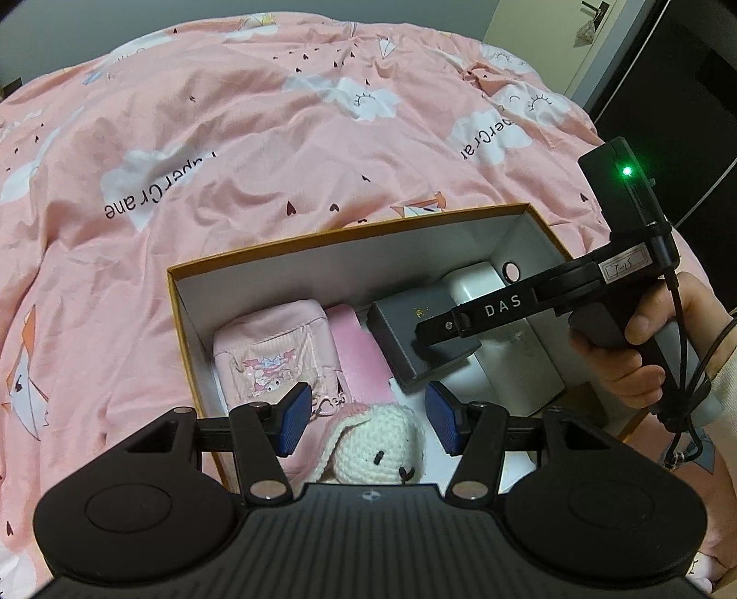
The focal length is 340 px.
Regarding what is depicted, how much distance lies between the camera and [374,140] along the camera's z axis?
0.44m

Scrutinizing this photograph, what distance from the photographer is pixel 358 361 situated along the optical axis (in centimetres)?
27.4

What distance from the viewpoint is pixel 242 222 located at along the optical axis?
34.5 cm

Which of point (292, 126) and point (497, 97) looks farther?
point (497, 97)

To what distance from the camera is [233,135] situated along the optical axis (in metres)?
0.38

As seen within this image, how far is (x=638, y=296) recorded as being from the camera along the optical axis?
0.15 metres

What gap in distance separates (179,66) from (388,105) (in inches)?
14.41

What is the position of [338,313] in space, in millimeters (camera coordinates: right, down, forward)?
(-26, 4, 278)

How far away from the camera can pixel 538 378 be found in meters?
0.29

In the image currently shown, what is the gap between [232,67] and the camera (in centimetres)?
38.1

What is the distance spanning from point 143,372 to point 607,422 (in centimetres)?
38.5

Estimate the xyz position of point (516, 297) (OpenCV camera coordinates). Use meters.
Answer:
(0.078, -0.005, 0.174)

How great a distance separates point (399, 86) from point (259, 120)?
1.081 feet

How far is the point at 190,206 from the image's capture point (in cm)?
33.6

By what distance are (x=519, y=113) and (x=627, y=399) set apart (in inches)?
24.12

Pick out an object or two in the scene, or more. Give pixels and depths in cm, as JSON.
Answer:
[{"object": "open cardboard box", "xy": [323, 239], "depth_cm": 20.6}, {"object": "pink pouch", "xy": [267, 350], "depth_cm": 21.9}, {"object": "pink quilt", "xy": [231, 138], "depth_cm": 37.8}, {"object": "glossy white box", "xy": [502, 346], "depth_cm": 30.5}, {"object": "dark grey box", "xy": [406, 341], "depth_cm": 27.1}, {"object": "white crocheted toy", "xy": [376, 452], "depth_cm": 17.6}]

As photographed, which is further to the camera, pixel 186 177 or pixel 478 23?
pixel 478 23

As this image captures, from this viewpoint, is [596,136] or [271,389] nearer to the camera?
[271,389]
